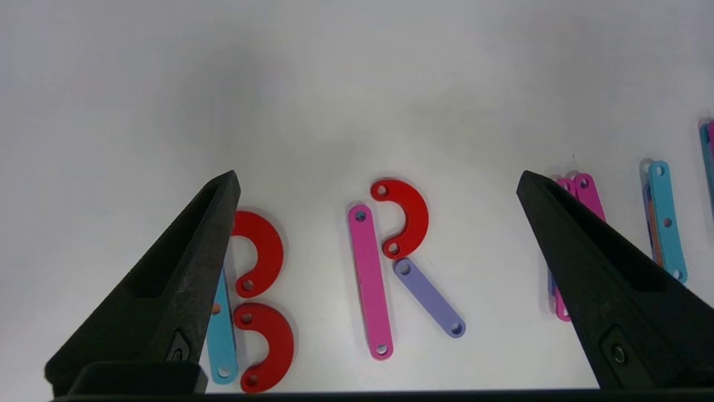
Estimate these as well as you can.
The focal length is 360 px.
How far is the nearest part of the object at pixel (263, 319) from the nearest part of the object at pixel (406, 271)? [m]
0.098
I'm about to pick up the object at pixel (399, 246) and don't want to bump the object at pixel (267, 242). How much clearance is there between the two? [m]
0.083
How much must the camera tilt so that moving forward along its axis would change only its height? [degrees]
8
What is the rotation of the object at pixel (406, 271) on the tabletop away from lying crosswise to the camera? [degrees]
49
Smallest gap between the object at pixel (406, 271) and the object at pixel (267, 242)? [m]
0.094
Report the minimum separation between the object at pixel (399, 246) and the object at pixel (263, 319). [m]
0.098
